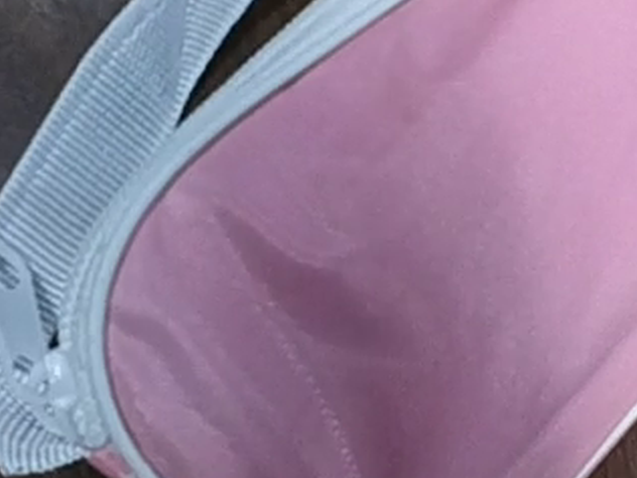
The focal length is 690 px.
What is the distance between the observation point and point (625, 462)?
5.21 inches

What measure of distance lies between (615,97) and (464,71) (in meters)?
0.038

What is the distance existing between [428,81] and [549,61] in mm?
29

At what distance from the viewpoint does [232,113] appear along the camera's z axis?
11.0 cm

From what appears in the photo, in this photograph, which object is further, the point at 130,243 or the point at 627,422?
the point at 627,422

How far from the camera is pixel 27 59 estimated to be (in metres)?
0.102

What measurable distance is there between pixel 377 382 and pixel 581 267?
0.159 ft

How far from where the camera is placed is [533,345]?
0.124 meters

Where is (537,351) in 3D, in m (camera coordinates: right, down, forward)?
(0.042, 0.021, 0.125)

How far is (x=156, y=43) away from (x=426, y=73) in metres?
0.049

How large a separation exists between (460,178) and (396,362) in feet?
0.115

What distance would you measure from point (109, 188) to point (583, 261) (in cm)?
9.0

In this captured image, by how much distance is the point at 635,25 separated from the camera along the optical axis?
0.140 metres

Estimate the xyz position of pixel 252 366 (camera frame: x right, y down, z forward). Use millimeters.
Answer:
(-10, 20, 106)

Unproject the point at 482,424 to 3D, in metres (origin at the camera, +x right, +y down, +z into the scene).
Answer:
(0.030, 0.034, 0.120)

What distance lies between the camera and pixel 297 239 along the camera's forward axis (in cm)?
11.1

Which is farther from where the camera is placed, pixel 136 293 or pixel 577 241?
pixel 577 241

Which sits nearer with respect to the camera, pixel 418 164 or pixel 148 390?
pixel 148 390

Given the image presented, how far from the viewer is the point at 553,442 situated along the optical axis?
12.5cm

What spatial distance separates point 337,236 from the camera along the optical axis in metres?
0.114

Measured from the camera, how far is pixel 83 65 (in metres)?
0.104
